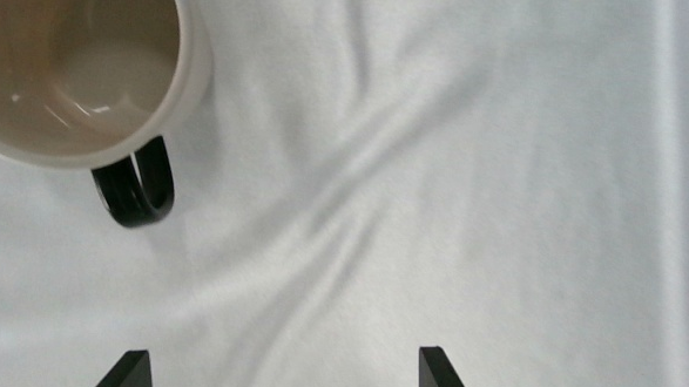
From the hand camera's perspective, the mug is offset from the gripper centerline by 0.121 metres up.
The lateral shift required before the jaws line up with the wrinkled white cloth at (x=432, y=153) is 0.077 metres right.
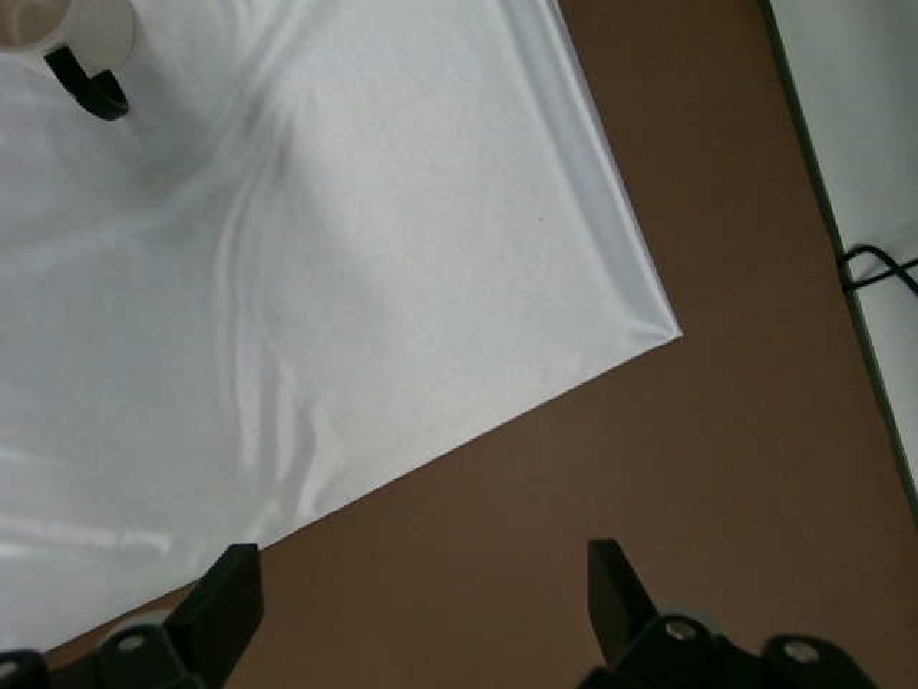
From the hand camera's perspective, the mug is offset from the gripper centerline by 0.224 metres up.
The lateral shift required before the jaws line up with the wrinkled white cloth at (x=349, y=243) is 0.079 metres left.
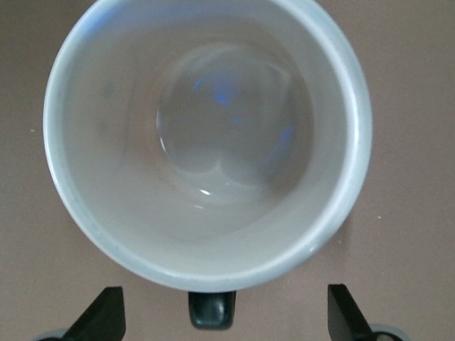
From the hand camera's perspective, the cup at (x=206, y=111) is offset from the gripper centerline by 0.085 metres up.
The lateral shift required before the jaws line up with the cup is 0.012 metres left.
